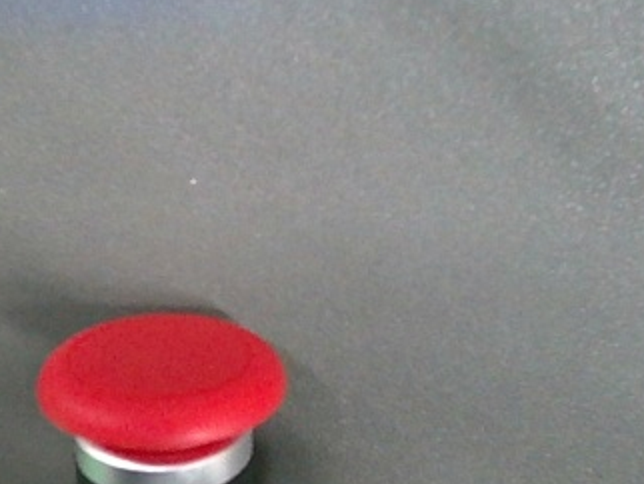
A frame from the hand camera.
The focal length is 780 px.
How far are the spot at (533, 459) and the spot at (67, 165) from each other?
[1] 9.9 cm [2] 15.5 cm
[1]
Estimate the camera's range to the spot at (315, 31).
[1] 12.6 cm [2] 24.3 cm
[1]
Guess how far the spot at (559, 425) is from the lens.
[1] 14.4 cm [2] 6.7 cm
[1]
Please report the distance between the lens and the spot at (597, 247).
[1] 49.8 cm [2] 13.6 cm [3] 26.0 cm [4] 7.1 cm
[2]
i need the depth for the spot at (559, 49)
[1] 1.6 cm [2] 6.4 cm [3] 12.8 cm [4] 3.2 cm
[3]
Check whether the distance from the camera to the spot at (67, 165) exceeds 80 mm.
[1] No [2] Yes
[2]
